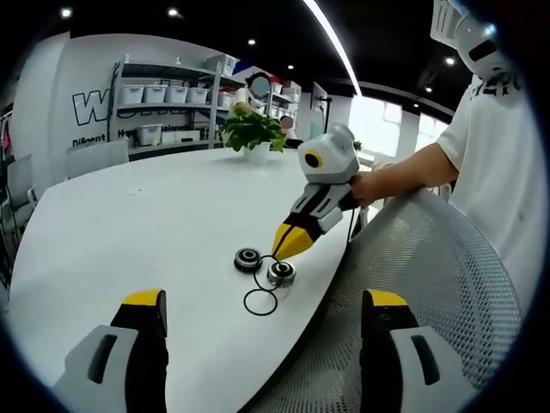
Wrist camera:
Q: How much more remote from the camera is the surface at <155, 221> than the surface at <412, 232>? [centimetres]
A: 12.7
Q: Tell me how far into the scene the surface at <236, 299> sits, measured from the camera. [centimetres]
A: 21.4
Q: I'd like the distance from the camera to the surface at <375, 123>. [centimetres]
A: 456.4
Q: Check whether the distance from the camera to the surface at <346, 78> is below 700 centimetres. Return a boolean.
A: true
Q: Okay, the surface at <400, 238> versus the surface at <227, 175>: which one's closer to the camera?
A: surface at <400, 238>
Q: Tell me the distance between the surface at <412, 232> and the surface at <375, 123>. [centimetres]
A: 596.6
